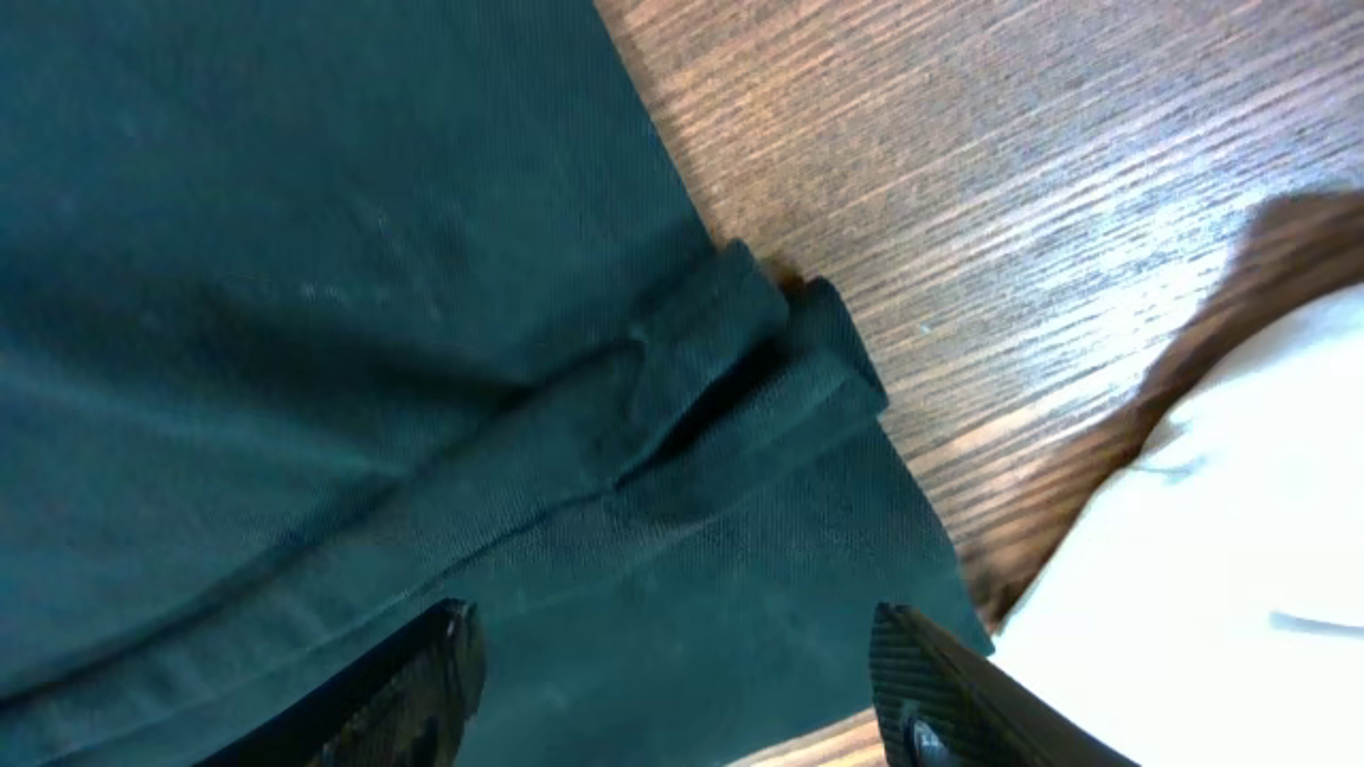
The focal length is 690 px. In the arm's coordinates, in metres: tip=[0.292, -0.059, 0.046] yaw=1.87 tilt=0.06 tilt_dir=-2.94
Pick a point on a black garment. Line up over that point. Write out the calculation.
Black garment: at (406, 376)
Spot straight below the gripper: (675, 453)
Offset right in the picture ≈ -0.056 m
Offset up in the picture ≈ 0.015 m
Picture right, in the arm's axes = (cos(yaw), sin(yaw)) = (cos(1.87), sin(1.87)) = (-0.295, 0.956)
Picture up, in the arm's axes = (-sin(yaw), cos(yaw)) = (-0.956, -0.295)
Move = offset right * picture right + offset up * picture up = -0.056 * (-0.295, 0.956) + 0.015 * (-0.956, -0.295) = (0.002, -0.058) m
Goal = tip + move = (0.292, -0.059) + (0.002, -0.058) = (0.294, -0.117) m
Distance to move = sqrt(0.002^2 + (-0.058)^2) = 0.058 m
Lined up before moving (within 0.02 m)? 0.058 >= 0.02, so no
